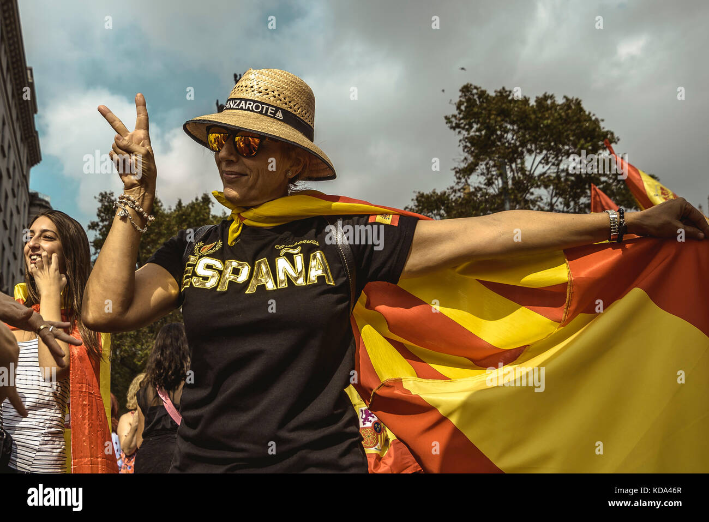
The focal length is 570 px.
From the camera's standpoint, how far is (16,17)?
3194cm

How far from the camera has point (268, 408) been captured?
1893mm

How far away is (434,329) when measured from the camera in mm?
2510

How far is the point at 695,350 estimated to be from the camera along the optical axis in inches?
90.9

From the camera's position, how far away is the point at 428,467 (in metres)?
2.31

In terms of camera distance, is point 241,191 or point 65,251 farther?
point 65,251

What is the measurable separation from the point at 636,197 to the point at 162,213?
23835mm

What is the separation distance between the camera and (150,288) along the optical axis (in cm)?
214

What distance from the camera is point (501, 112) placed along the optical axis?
15.2 m

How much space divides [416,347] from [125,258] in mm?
1295

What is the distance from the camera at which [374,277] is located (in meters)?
2.16

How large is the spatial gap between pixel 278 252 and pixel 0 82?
107 feet

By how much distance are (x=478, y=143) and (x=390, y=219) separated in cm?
1378

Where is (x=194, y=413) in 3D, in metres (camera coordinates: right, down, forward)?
(-0.55, 0.52, 1.96)

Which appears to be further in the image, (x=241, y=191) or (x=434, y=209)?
(x=434, y=209)

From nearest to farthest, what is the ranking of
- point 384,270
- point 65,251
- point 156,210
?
point 384,270
point 65,251
point 156,210

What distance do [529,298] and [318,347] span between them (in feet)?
3.50

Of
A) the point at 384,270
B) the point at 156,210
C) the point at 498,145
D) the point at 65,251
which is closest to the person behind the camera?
the point at 384,270

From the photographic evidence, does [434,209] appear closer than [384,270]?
No

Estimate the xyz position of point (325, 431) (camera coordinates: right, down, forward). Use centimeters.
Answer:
(-10, 57, 191)

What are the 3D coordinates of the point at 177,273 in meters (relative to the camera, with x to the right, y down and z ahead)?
(-0.70, 0.05, 2.28)

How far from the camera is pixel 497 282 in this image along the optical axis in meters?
2.51

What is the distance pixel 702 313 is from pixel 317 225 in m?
1.63
